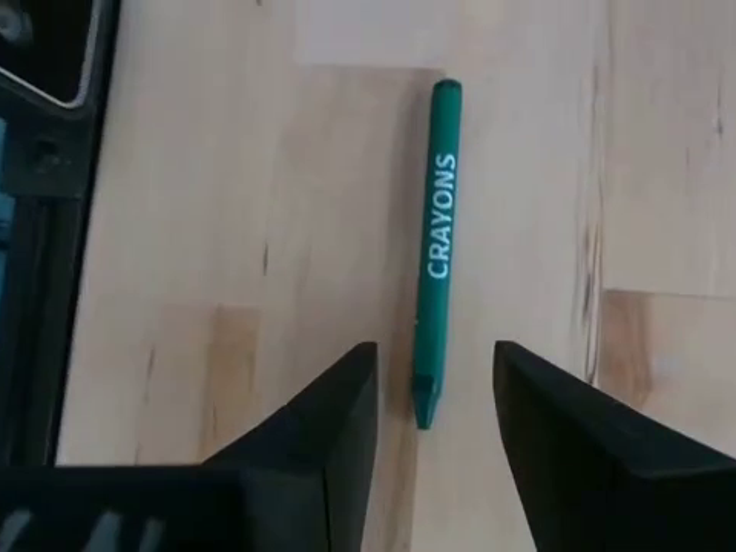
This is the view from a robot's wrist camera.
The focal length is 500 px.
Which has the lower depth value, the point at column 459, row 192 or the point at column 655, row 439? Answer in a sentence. Between the point at column 655, row 439 and the point at column 459, row 192, the nearer to the camera turns out to be the point at column 655, row 439.
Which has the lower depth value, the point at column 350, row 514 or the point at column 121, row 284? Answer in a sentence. Between the point at column 121, row 284 and the point at column 350, row 514, the nearer to the camera turns out to be the point at column 350, row 514.
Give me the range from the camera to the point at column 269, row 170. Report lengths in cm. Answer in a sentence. From where the picture was taken, the point at column 269, row 170 is about 13.2 centimeters away.
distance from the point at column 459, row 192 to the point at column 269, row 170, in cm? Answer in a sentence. The 3D distance between the point at column 459, row 192 and the point at column 269, row 170 comes to 5.0 centimeters.
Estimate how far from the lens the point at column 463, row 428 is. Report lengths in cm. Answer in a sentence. The z-distance from the camera to the point at column 463, row 428 is 12.1 centimeters.
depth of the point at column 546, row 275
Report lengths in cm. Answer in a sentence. The distance between the camera and the point at column 546, row 275 comes out to 12.2 centimeters.
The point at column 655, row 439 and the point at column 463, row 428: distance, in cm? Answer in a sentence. A string stretched from the point at column 655, row 439 to the point at column 463, row 428 would measure 6.2 centimeters.
